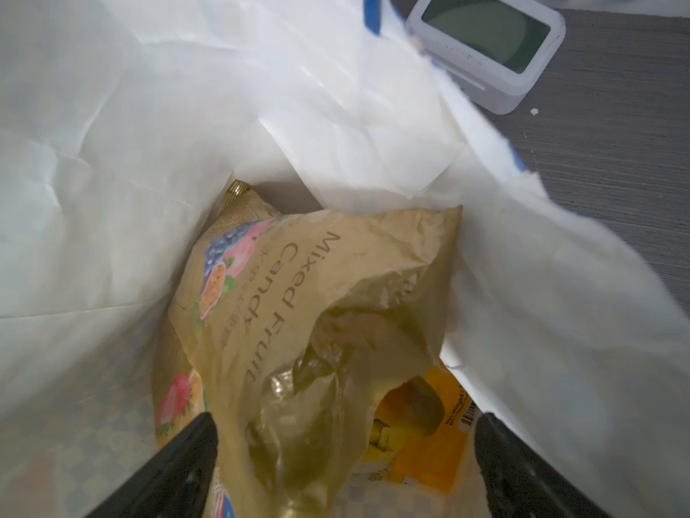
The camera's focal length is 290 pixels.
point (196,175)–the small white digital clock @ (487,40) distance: 28.5 cm
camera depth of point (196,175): 19.5 cm
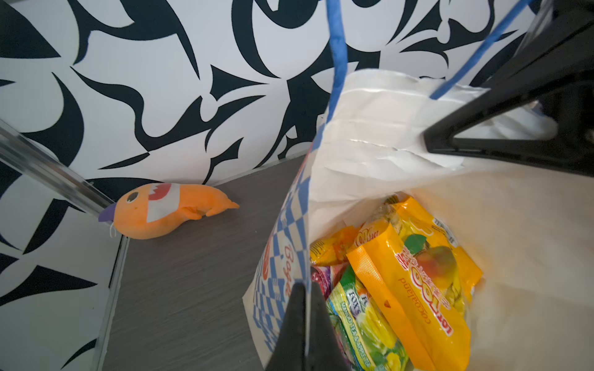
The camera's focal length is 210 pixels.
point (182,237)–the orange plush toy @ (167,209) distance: 7.5 cm
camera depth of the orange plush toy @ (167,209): 40.3 cm
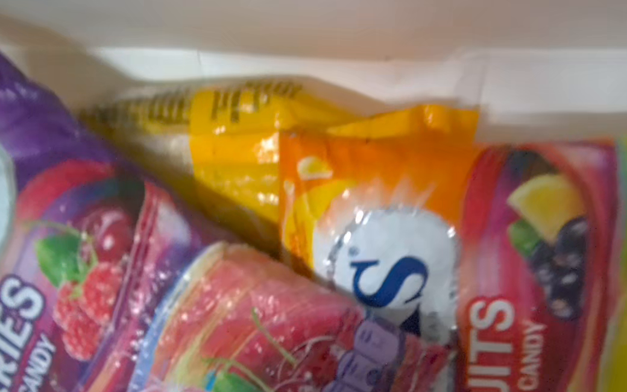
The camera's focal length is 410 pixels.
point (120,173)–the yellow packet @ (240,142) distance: 3.2 cm
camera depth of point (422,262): 10.7 cm
